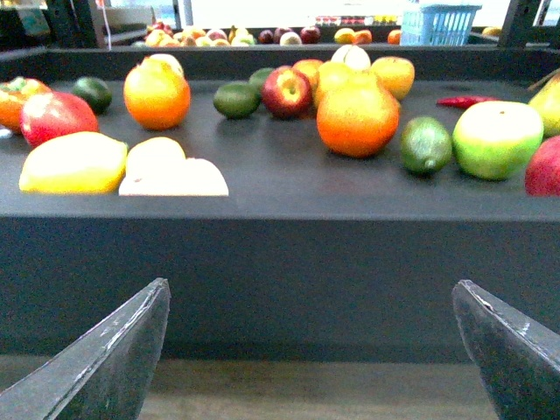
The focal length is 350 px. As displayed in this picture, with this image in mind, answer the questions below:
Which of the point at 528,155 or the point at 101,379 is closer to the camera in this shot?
the point at 101,379

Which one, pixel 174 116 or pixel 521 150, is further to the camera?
pixel 174 116

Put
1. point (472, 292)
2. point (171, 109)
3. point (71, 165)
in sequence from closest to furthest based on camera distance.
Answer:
1. point (472, 292)
2. point (71, 165)
3. point (171, 109)

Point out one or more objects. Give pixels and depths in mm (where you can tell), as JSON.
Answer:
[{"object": "paler yellow fruit", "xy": [156, 153]}, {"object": "lemon", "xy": [74, 161]}, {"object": "green apple", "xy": [498, 139], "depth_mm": 331}]

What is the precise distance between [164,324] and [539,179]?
0.327 m

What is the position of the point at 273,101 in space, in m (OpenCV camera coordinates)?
(-0.011, -0.175, 0.536)

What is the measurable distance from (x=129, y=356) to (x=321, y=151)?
38.5 cm

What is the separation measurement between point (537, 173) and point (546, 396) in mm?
292

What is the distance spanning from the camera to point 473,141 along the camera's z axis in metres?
0.346

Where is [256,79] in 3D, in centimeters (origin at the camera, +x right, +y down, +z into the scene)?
(-3.9, -22.7, 58.4)

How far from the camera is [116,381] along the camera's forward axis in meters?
0.073

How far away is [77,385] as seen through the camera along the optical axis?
0.201ft

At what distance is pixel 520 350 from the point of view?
75mm

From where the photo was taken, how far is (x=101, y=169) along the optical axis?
0.302m

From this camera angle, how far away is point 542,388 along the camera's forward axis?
7.0cm

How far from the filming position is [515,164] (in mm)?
336

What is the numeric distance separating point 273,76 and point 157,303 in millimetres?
504

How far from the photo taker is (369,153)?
410 millimetres
